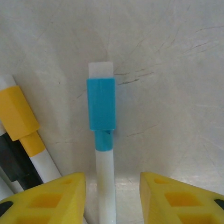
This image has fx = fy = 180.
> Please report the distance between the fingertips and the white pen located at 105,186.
About 0.4 centimeters straight-line.
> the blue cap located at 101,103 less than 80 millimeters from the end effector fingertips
yes
